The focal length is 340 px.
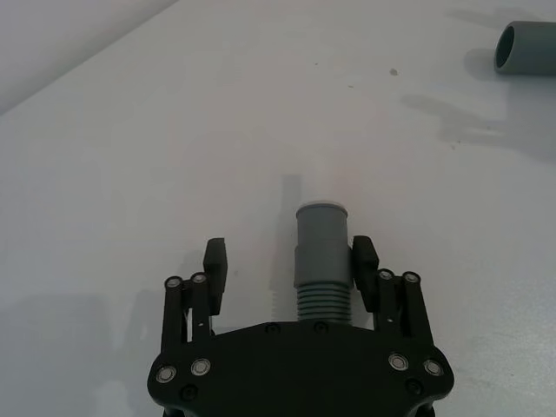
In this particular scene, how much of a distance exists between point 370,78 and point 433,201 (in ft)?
0.303

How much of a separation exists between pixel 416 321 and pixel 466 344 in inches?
1.95

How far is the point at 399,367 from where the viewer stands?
98 mm

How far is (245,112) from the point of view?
0.713 ft

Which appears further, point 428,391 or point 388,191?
point 388,191

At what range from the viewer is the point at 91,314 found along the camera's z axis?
17.1cm

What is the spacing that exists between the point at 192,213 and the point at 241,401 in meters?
0.121

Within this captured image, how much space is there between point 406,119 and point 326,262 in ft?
0.363

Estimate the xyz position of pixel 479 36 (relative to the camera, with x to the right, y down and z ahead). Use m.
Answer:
(0.146, -0.125, 0.244)

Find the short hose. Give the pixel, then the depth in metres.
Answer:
[323,270], 0.153 metres

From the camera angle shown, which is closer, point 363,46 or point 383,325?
point 383,325

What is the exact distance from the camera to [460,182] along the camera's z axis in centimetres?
19.1

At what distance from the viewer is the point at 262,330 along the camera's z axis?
0.108m

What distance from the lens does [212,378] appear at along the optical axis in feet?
0.315

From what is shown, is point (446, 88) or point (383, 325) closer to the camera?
point (383, 325)

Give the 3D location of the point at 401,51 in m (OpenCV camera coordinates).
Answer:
(0.085, -0.108, 0.233)

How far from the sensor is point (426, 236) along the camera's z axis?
6.87 inches

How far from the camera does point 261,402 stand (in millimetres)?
88
